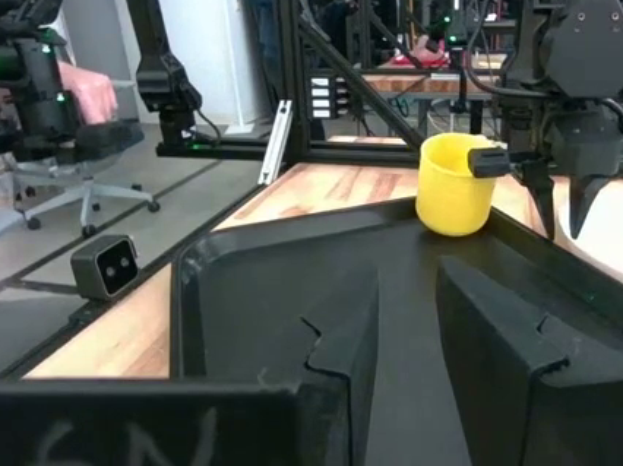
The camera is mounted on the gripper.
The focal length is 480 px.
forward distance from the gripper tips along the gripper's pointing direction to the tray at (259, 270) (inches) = 12.6
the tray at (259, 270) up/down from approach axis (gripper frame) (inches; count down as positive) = 6.8
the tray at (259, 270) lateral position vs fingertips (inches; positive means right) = -4.9
